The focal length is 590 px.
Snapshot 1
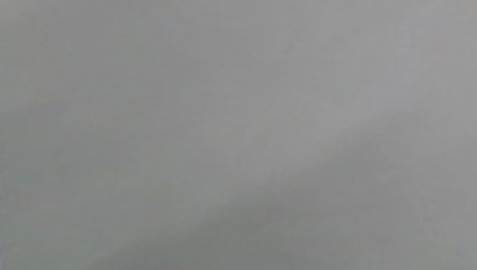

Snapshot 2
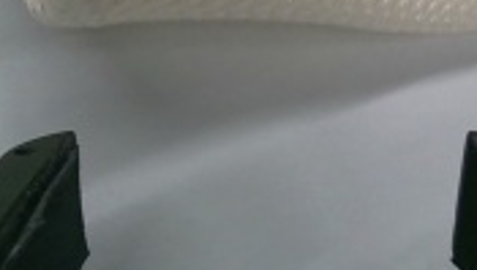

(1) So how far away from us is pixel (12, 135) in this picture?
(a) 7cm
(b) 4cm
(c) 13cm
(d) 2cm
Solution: (c)
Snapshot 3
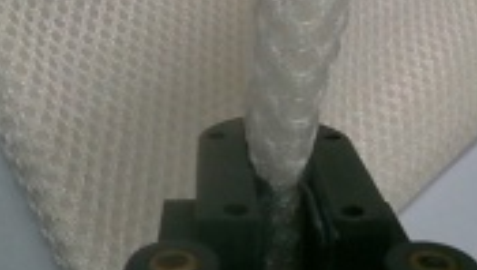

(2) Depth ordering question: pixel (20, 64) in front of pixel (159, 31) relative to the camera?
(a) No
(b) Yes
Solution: (b)
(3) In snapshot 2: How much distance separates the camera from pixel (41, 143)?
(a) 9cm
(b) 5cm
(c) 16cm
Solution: (a)
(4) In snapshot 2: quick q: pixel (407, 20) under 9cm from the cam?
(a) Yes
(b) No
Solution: (b)
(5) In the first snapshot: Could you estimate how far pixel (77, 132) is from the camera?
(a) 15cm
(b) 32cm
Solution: (a)
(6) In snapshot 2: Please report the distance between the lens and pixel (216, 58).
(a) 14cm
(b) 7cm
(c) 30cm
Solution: (a)
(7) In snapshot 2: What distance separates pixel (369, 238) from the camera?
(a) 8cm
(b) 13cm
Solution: (b)
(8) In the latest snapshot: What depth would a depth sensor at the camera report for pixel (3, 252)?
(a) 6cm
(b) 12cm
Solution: (b)
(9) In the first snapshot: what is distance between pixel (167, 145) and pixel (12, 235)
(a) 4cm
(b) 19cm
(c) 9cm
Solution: (a)
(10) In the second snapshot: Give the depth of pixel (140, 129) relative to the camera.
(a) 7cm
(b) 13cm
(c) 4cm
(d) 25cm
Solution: (b)
